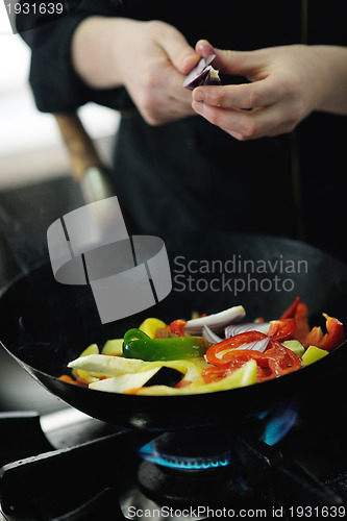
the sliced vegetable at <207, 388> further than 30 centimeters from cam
Yep

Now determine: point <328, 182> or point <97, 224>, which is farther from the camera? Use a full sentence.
Comparing point <97, 224> and point <328, 182>, the more distant object is point <328, 182>.

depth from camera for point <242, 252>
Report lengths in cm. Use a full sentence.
Relative to the camera, point <242, 252> sits at a depth of 93.6 centimeters.

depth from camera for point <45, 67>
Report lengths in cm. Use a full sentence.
The estimated depth of point <45, 67> from the camera is 90.8 centimeters.

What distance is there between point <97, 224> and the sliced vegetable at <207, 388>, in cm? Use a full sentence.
distance from point <97, 224> to the sliced vegetable at <207, 388> is roughly 22.0 centimeters

